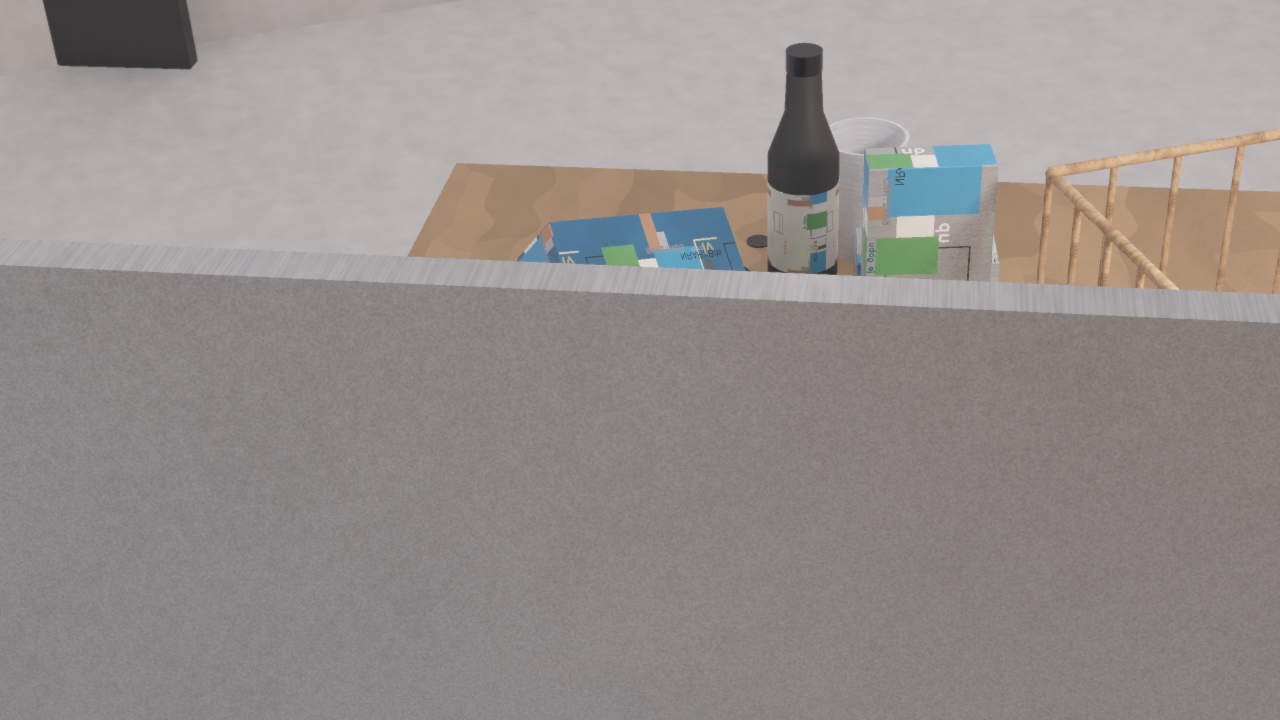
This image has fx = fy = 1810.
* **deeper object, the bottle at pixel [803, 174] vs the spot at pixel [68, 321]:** The bottle at pixel [803, 174].
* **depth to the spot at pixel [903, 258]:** 4.6 feet.
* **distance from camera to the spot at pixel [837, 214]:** 5.0 feet.
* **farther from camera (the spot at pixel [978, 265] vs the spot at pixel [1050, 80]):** The spot at pixel [1050, 80].
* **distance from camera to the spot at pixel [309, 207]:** 12.2 feet.
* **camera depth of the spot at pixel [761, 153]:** 12.6 feet.
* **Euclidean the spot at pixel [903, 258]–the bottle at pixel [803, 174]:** 0.4 feet.
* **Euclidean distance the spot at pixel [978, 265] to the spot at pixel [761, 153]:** 8.0 feet.
